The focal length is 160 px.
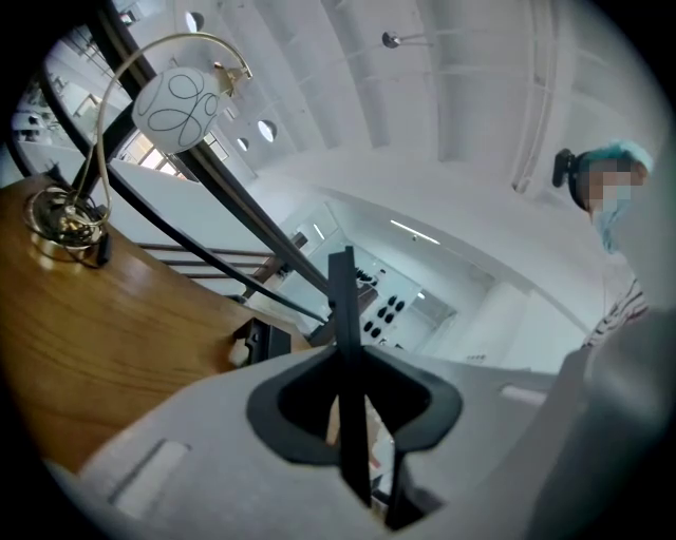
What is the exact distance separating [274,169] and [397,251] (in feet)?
15.35

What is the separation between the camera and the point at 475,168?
1787 millimetres

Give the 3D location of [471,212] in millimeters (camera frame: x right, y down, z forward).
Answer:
(1485, -655, 1511)

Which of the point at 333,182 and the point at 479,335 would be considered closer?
the point at 479,335

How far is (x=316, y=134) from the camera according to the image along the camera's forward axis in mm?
3511

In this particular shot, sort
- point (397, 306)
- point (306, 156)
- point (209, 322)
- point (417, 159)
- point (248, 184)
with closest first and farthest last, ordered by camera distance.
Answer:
1. point (209, 322)
2. point (417, 159)
3. point (397, 306)
4. point (306, 156)
5. point (248, 184)

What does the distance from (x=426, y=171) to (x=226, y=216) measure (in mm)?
2874

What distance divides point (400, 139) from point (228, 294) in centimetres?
405.0

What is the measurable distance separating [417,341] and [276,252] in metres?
4.85

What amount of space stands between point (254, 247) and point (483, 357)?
3.11 m

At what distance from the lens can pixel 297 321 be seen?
3390 millimetres

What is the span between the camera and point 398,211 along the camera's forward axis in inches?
73.36

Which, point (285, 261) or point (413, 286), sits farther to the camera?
point (413, 286)

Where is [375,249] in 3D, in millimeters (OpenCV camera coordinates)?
(821, -499, 4072)

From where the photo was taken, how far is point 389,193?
6.835ft

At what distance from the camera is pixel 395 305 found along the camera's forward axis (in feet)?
11.01

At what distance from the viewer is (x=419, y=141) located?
89.66 inches

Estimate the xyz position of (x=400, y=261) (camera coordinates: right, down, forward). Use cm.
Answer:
(136.8, -18.2, 370.7)

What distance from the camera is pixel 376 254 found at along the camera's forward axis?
400.1cm

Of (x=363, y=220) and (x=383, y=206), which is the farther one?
(x=363, y=220)

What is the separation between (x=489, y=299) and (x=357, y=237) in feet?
11.40

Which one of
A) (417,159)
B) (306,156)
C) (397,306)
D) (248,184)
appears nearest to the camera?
(417,159)

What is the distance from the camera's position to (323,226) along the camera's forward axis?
4174 mm
